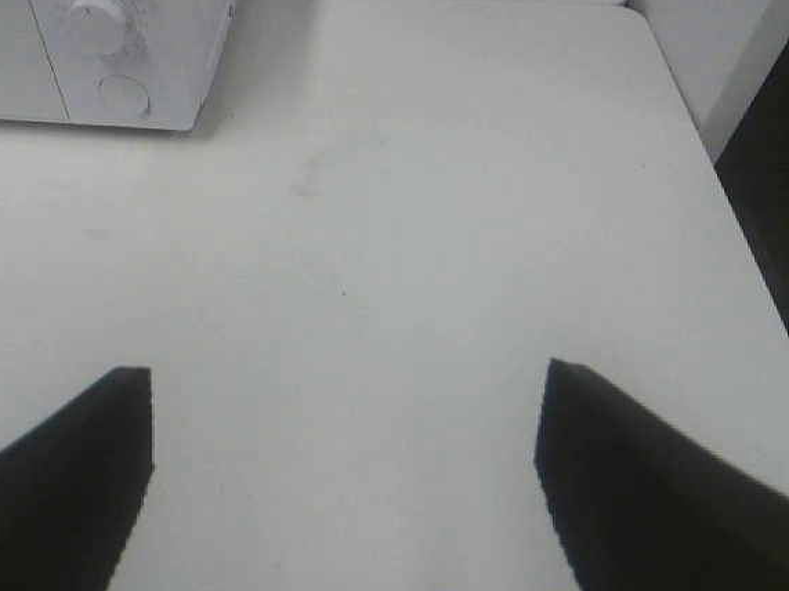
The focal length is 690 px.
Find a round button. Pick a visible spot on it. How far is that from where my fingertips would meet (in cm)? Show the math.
Where the fingertips would meet: at (348, 414), depth: about 12.0 cm
Round button: at (123, 95), depth: about 50.2 cm
Forward = object depth - fingertip depth = 50.2 - 12.0 = 38.2 cm
Right of the fingertips: about -16.2 cm
Down from the fingertips: about -13.3 cm
Distance = sqrt(forward^2 + right^2 + down^2) = sqrt(38.2^2 + (-16.2)^2 + (-13.3)^2) = 43.6 cm
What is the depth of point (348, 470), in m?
0.374
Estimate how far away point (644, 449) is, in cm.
8.8
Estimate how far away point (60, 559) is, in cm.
8.4
